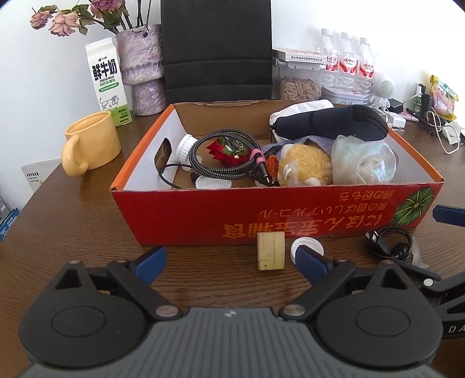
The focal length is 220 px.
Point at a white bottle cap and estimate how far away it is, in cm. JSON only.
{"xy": [202, 183], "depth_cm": 24.8}
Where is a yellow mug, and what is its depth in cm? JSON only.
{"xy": [92, 144], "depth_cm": 30.2}
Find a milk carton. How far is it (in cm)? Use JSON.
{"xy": [102, 57], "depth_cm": 36.2}
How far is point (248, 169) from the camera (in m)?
0.251
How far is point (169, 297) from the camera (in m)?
0.160
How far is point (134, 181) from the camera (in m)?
0.188
